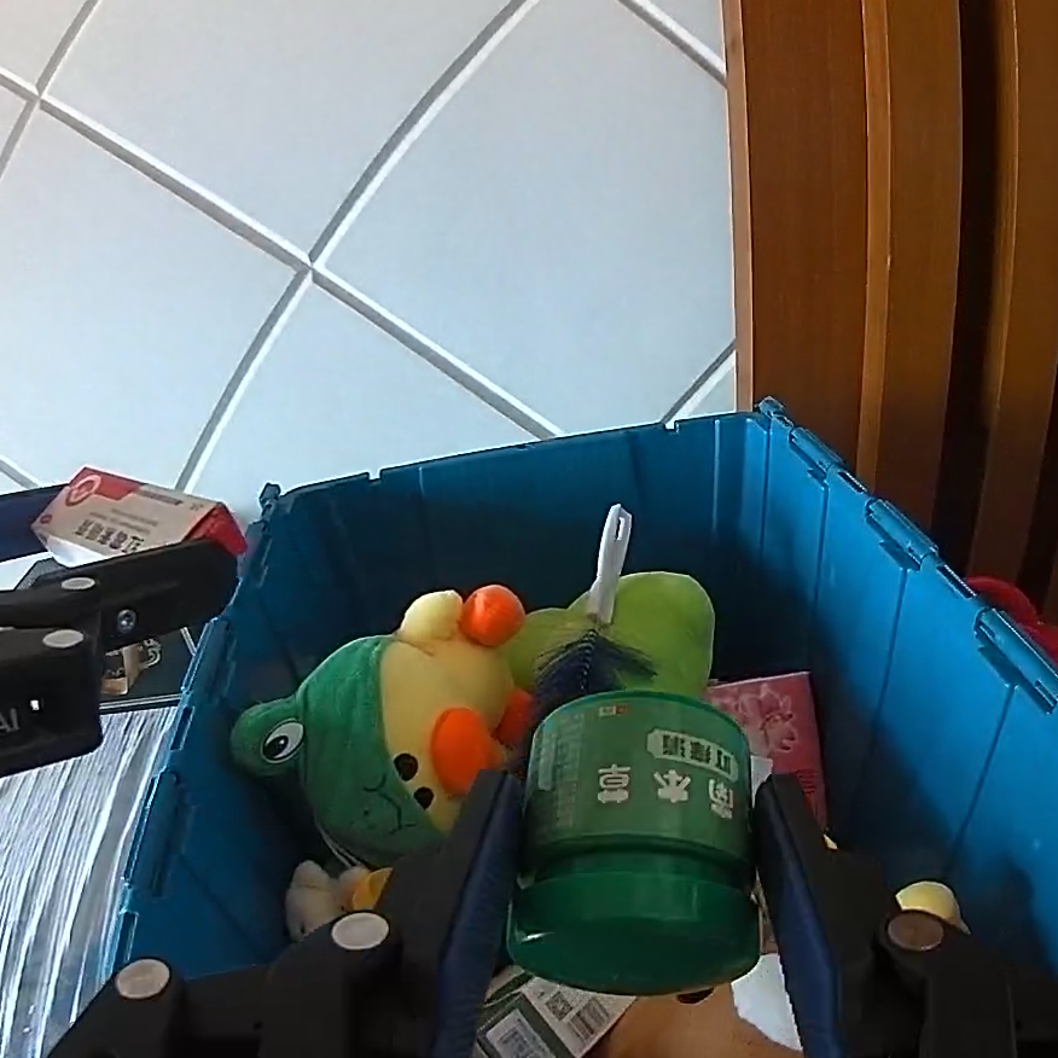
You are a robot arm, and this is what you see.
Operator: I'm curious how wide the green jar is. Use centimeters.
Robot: 3.6
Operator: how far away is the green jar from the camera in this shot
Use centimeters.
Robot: 10.6
